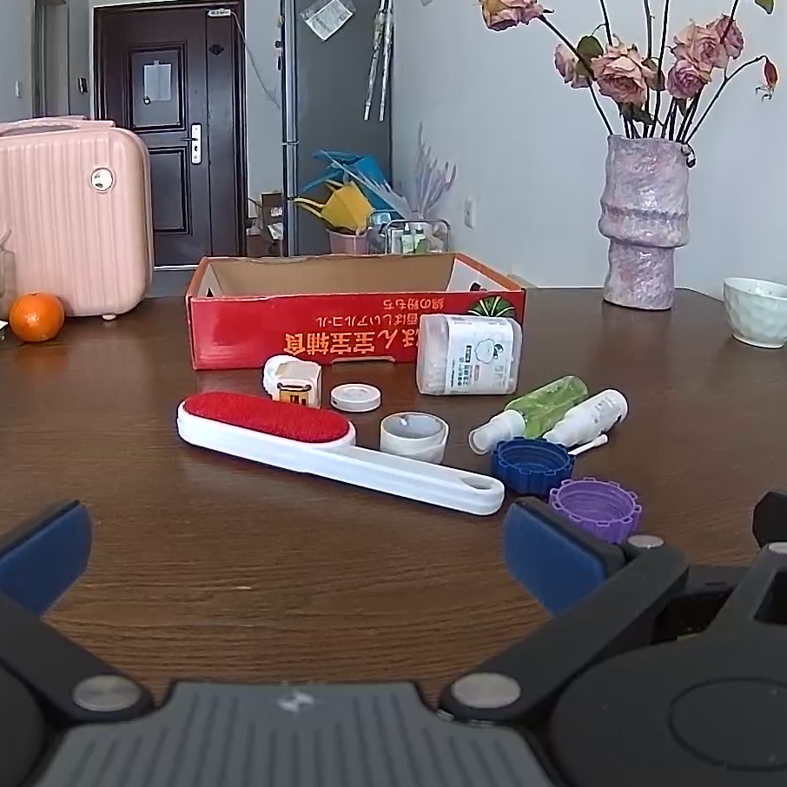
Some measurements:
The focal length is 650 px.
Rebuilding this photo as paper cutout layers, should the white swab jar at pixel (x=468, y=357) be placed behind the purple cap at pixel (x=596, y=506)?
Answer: Yes.
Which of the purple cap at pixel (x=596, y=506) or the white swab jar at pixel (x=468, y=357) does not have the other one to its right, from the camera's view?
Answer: The purple cap.
